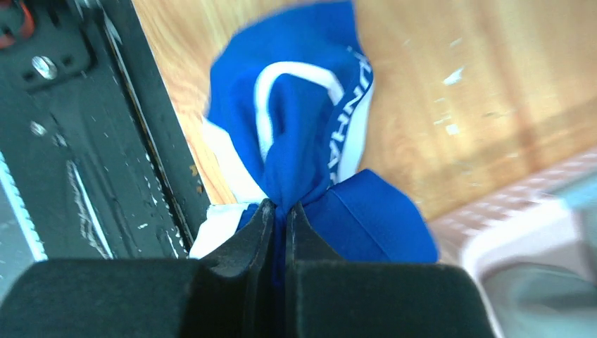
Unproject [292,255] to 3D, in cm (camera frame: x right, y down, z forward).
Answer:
(-0.1, 2.3, 7.9)

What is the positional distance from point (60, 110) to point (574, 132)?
427mm

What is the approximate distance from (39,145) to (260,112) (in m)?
0.220

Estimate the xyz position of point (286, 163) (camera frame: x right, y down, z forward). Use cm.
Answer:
(-0.4, -0.2, 14.3)

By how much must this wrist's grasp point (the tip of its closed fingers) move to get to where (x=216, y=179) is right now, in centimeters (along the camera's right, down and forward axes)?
(-6.1, -0.9, 10.8)

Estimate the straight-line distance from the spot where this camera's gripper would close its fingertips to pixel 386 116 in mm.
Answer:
143

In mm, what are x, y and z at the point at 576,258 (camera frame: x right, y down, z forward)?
(235, 77, 251)

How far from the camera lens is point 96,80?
25.1 cm

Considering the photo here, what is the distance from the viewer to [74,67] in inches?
9.63

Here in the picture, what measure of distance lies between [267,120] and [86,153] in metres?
0.192

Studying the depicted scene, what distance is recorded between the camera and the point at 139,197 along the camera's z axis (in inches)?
10.21

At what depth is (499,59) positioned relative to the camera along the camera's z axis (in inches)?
9.59

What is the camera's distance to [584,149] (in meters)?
0.247

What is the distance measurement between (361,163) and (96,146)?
0.736ft

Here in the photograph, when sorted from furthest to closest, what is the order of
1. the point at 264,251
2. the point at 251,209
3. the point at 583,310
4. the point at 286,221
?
the point at 583,310 → the point at 251,209 → the point at 286,221 → the point at 264,251

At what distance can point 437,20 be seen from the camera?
243 millimetres

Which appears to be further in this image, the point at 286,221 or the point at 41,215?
the point at 41,215

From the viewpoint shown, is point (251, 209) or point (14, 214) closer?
point (251, 209)

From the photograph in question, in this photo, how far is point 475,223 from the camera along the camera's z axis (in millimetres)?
196

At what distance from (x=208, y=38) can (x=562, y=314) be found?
1.071 feet

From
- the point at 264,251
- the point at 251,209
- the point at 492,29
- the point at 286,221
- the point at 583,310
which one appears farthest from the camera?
the point at 492,29

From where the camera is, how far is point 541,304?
21.1 cm

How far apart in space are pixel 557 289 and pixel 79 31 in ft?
1.385

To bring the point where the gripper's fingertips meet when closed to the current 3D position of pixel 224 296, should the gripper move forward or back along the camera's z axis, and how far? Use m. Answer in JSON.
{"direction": "back", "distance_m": 0.103}

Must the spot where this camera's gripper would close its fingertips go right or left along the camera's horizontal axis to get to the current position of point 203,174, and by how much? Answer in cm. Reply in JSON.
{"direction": "left", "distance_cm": 7.3}

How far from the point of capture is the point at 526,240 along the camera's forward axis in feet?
0.826

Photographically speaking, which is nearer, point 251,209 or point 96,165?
point 251,209
